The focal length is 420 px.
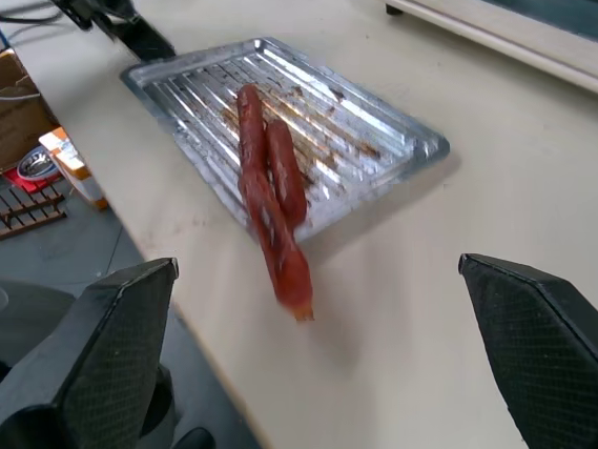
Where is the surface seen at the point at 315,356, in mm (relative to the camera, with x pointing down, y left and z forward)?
(65, -8, 201)

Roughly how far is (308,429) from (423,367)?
2.33 inches

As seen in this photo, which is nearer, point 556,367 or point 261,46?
point 556,367

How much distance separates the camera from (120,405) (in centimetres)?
6.9

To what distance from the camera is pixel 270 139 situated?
0.252m

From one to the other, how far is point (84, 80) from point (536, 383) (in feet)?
1.422

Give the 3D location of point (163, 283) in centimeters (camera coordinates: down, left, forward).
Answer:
(1.4, 3.1, 9.6)

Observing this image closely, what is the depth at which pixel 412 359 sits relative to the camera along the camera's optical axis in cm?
19.3

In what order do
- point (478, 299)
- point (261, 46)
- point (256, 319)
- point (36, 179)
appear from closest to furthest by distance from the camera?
point (478, 299) → point (256, 319) → point (261, 46) → point (36, 179)

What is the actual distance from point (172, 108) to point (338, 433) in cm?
25.5

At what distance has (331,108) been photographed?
12.30 inches

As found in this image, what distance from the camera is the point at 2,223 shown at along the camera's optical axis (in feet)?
3.966

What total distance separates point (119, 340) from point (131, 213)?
210 millimetres

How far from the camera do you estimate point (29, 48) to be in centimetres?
42.8

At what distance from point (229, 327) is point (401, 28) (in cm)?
36.0

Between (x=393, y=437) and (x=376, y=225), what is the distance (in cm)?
12.2

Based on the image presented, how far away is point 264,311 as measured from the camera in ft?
0.718

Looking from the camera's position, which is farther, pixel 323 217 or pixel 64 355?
pixel 323 217

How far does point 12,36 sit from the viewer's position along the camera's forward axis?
0.447 metres

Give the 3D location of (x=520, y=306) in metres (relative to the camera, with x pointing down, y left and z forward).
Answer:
(0.016, -0.042, 0.078)

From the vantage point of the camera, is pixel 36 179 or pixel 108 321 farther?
pixel 36 179

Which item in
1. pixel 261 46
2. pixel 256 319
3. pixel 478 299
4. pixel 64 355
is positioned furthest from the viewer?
pixel 261 46

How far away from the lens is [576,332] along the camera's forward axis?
6.4 cm
